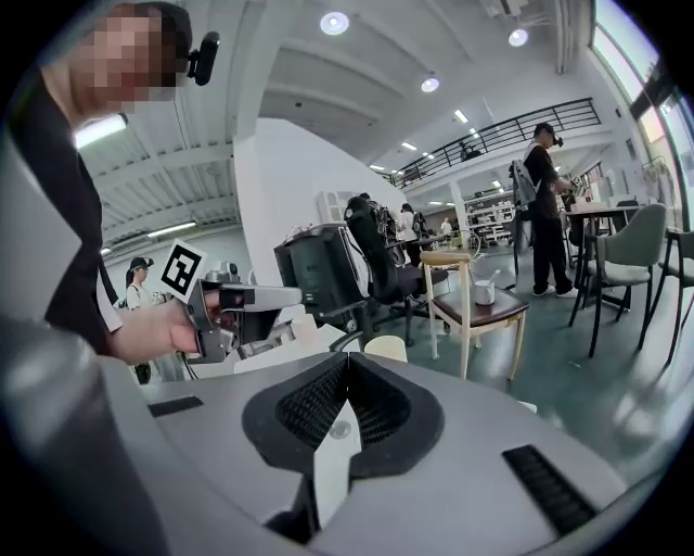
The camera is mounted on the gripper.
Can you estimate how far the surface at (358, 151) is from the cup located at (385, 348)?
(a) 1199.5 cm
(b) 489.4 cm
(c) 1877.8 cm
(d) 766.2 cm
d
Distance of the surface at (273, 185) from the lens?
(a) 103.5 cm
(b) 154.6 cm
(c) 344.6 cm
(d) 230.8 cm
d
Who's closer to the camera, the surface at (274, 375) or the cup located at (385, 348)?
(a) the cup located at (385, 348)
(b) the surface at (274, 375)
b
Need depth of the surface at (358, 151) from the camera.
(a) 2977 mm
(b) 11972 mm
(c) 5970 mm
c
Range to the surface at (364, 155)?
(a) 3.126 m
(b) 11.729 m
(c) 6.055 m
c
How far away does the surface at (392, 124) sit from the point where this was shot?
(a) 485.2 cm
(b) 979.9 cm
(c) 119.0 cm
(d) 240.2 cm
a
